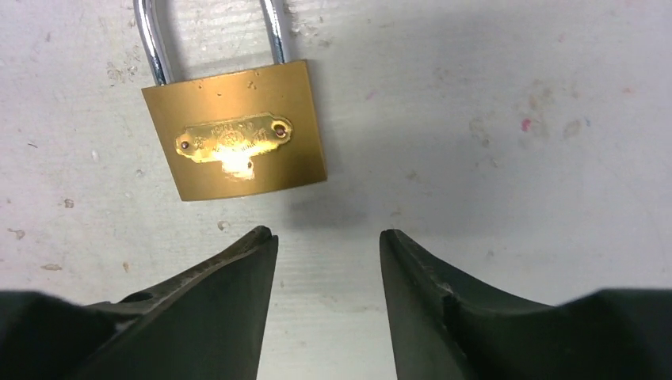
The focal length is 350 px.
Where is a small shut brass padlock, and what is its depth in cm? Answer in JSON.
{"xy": [235, 142], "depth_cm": 14.0}
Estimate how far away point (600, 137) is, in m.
0.150
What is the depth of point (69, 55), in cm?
14.3
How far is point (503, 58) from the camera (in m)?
0.138
